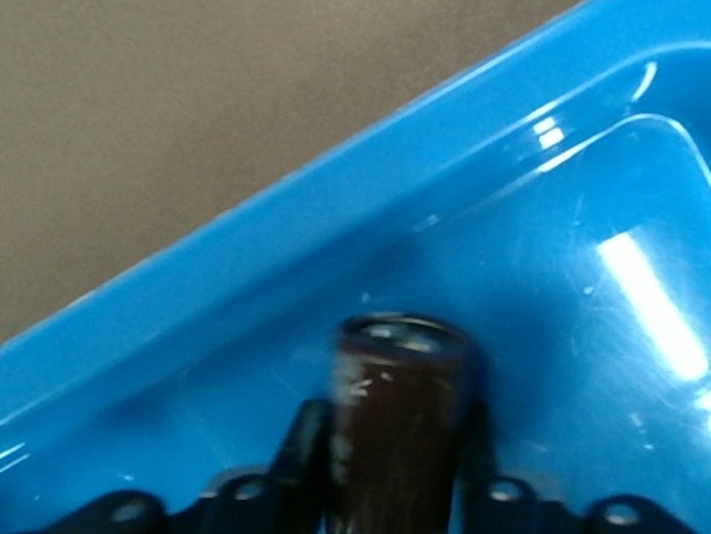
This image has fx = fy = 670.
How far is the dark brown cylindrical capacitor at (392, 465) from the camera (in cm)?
12.8
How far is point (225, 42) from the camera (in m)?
0.145
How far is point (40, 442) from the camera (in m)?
0.155
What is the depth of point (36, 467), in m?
0.159
